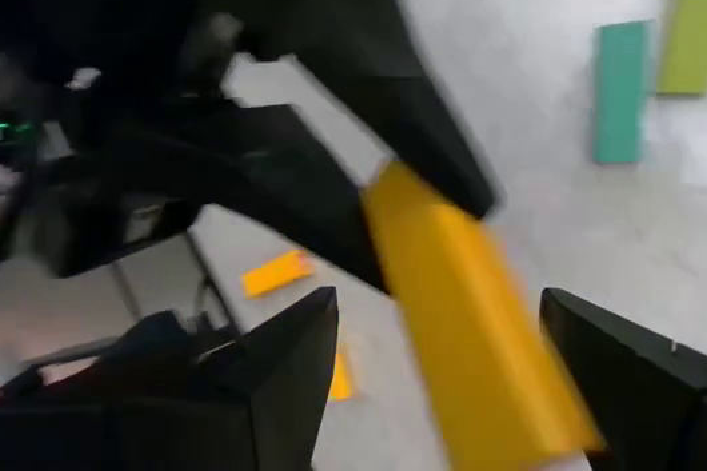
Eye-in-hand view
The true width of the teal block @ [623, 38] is 0.026 m.
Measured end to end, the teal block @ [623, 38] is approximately 0.075 m.
